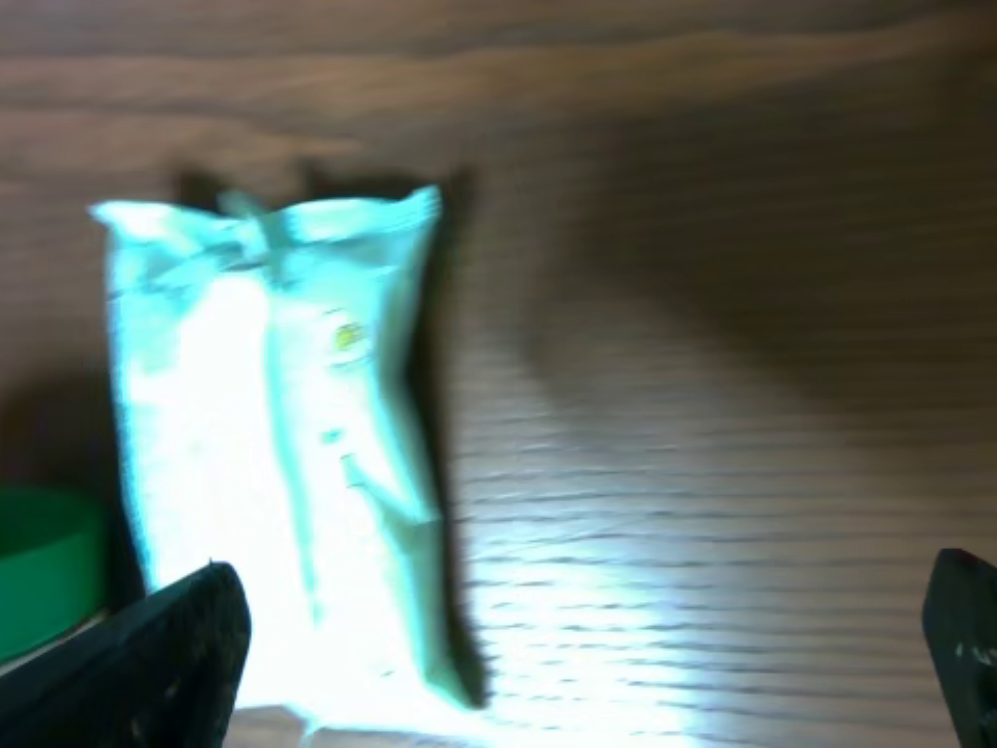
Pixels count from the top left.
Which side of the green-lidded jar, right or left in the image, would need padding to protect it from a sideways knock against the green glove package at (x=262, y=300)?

right

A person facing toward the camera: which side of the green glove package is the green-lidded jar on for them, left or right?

right

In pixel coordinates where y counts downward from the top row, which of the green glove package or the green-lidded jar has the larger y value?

the green-lidded jar

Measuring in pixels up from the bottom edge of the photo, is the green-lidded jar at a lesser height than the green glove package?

yes

